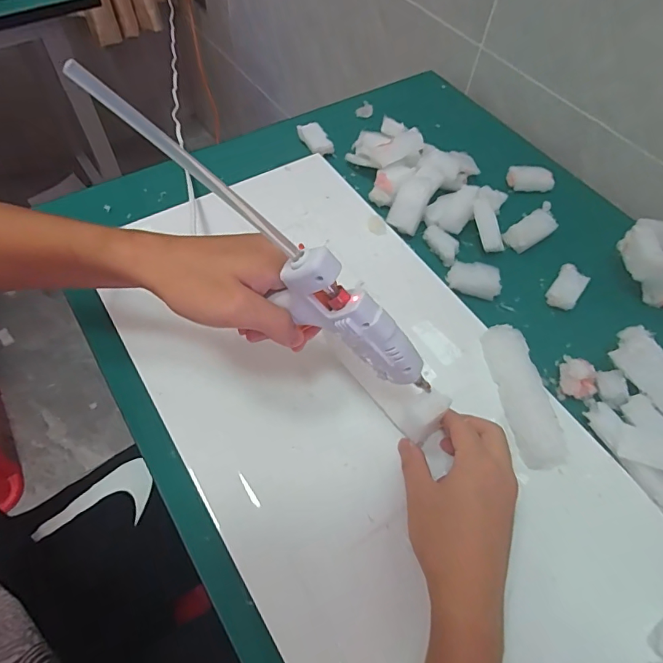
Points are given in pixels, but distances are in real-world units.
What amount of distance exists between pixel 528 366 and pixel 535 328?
0.245ft

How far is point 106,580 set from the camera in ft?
1.459

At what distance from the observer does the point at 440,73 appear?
72.6cm

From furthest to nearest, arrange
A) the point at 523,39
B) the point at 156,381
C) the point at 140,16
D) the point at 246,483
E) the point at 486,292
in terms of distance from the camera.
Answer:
the point at 140,16, the point at 523,39, the point at 486,292, the point at 156,381, the point at 246,483

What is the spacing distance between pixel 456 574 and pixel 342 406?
0.516 feet

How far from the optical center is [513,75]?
2.101 feet

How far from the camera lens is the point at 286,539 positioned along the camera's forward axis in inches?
13.32

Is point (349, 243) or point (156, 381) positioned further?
point (349, 243)

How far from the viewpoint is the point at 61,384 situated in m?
1.192

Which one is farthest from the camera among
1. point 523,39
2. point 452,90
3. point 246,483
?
point 452,90

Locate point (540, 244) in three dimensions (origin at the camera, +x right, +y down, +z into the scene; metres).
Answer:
(0.238, -0.099, 0.514)

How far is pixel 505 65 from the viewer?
641 mm

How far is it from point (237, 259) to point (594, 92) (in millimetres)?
601

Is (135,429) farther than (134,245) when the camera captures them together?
Yes

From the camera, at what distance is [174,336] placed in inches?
16.58

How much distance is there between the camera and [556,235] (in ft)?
1.708

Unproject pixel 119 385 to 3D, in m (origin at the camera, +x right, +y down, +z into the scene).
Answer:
(-0.186, 0.047, 0.397)

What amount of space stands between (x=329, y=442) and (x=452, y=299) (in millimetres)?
191

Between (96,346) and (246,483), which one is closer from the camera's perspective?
(246,483)

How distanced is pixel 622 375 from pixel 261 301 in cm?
33.5

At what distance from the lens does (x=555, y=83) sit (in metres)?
0.623

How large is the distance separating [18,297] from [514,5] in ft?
4.492

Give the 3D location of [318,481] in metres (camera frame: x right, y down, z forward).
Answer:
(-0.010, 0.119, 0.359)
